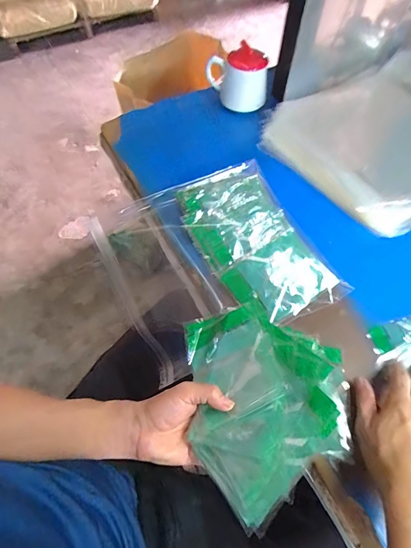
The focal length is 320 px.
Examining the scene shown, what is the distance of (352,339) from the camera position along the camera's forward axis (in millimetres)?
438

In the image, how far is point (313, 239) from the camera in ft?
1.961

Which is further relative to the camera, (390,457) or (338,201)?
(338,201)

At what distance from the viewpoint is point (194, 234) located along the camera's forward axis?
1.644ft

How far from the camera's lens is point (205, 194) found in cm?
52.7

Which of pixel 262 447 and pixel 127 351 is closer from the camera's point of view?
pixel 262 447

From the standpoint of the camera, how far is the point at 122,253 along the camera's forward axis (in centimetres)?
133.4

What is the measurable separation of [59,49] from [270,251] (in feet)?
7.073

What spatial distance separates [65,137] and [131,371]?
144.8cm

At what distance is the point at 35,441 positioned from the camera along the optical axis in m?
0.355

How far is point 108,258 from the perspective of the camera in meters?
1.356

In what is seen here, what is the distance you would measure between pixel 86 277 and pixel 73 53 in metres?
1.472

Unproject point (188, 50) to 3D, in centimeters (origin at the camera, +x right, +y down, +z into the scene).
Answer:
(-4.5, -61.9, 87.2)

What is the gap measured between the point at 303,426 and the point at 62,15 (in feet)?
6.933

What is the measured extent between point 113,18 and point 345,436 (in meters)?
2.230

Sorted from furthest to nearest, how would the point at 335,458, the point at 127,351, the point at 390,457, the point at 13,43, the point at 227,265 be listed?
the point at 13,43
the point at 127,351
the point at 227,265
the point at 335,458
the point at 390,457

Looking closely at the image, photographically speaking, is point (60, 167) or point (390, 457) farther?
point (60, 167)

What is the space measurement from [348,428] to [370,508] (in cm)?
7.8

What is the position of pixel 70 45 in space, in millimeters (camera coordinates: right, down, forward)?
(-785, -1330, 1847)

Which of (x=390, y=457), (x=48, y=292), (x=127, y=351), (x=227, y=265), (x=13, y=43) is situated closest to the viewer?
(x=390, y=457)

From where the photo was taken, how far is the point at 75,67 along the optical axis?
184.6cm

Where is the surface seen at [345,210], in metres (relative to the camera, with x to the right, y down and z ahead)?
(0.242, -0.111, 0.546)

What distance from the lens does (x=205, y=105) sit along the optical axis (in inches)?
26.03
